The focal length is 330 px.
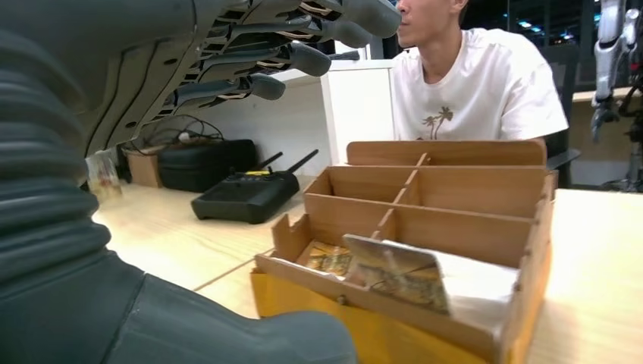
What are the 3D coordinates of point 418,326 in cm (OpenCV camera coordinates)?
(5.2, 7.6, 17.4)

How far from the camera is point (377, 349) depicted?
19.9 cm

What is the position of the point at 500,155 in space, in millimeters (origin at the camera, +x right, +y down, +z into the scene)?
(129, -21, 234)

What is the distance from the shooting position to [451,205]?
240 millimetres

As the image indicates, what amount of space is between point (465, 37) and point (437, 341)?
28.17 inches

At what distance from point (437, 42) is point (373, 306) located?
0.654 metres

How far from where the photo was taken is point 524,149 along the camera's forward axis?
225 millimetres

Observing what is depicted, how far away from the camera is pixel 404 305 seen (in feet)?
0.580

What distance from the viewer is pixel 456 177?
233 millimetres

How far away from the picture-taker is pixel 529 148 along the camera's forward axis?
0.730 ft

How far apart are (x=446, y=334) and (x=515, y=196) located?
0.106 metres

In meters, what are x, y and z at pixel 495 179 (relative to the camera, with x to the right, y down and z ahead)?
(0.116, -0.004, 0.218)

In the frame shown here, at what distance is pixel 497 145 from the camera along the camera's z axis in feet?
0.773

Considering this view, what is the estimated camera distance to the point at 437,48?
0.695m

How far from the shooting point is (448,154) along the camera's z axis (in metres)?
0.258
